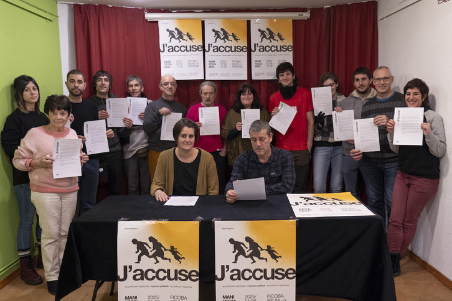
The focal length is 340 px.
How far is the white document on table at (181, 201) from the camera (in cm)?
261.7
